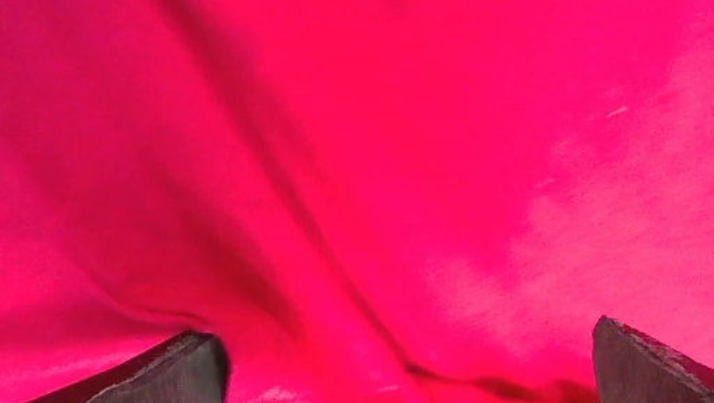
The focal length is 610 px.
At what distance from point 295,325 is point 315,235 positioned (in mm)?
28

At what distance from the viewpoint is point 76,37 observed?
121mm

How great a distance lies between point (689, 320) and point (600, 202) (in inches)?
3.27

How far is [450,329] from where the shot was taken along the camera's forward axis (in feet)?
0.615

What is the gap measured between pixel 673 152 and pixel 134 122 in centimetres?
14.5

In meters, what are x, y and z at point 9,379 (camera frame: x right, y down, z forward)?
(-0.087, 0.045, 0.157)

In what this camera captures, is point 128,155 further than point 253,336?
No

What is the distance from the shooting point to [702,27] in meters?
0.152

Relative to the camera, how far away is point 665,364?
3.96 inches

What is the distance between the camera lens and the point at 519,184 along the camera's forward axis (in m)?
0.165

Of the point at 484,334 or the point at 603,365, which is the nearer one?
the point at 603,365

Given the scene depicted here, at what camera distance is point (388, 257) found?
0.167m

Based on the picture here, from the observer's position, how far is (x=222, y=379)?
0.471 ft

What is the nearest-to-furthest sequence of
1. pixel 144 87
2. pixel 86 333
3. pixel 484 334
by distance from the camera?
pixel 144 87 → pixel 86 333 → pixel 484 334

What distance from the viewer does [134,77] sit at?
0.418 feet

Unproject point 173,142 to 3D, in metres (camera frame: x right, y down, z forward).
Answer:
(-0.039, -0.012, 0.136)

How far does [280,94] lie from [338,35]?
0.018 meters

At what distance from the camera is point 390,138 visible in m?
0.148

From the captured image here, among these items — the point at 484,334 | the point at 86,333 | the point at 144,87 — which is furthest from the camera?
the point at 484,334

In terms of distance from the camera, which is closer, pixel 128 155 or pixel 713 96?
pixel 128 155

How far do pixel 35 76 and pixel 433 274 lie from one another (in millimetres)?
106

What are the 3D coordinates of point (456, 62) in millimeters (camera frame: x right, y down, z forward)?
(23, -32, 142)

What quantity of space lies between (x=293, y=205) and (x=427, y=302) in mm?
54
